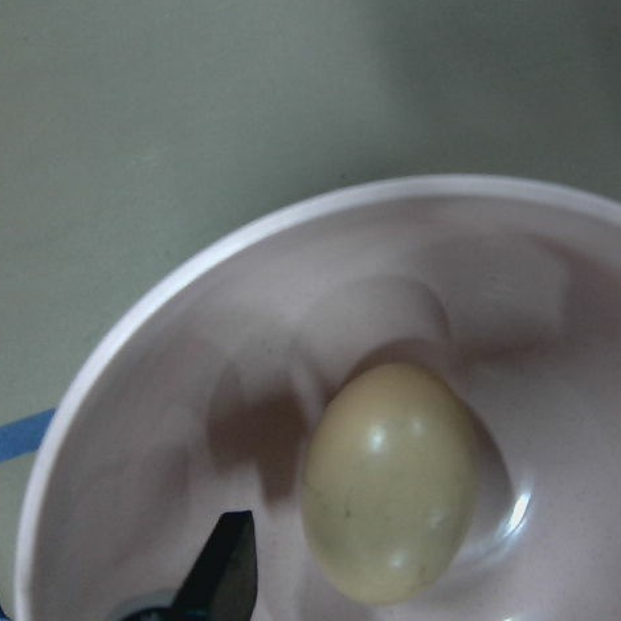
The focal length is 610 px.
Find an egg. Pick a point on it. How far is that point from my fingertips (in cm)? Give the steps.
Where the fingertips would meet: pixel (437, 525), depth ≈ 16.0 cm
Egg: pixel (391, 465), depth ≈ 14.1 cm
Ahead = object depth - fingertip depth = 14.1 - 16.0 = -1.9 cm
Right of the fingertips ≈ -1.2 cm
Down from the fingertips ≈ -2.1 cm
Distance = √(ahead² + right² + down²) = √((-1.9)² + (-1.2)² + (-2.1)²) = 3.1 cm
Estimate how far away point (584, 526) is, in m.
0.167
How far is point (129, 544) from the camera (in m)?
0.146
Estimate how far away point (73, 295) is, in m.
0.169
